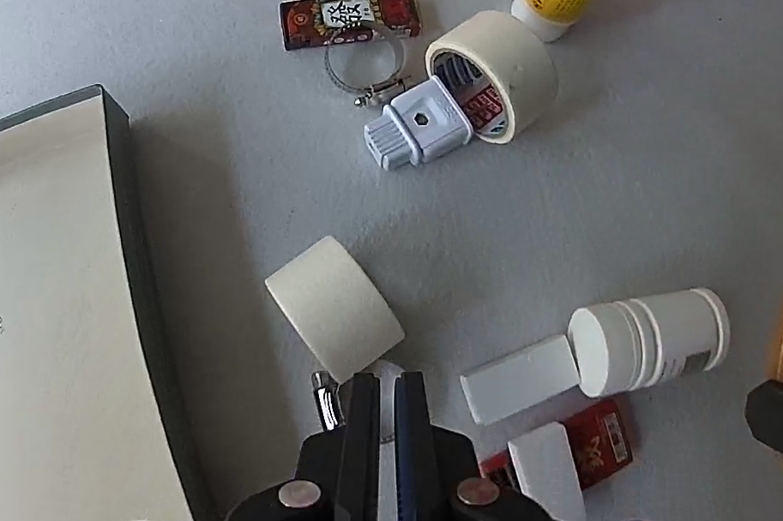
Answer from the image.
[request] Using only one horizontal arrow key, which one, right or left, walks a crosshair from the white tape roll onto the white bottle at pixel (649, 338)?
[reply] Right.
[request] To pass between the red pack at pixel (602, 436) and the grey plug without going around either, which side of the grey plug should the fingers skim past, left or right?
[reply] Right.
[request] Is it true or false that the white tape roll lies on the side of the white bottle at pixel (649, 338) opposite the left?
[reply] False.
[request] Which way, leftward or rightward in the camera's view, must the red pack at pixel (602, 436) be slid to knock into the grey plug?
[reply] Leftward.
[request] After turning the picture upside down, would the red pack at pixel (602, 436) end up nearer the bottom edge than the grey plug?
[reply] No.
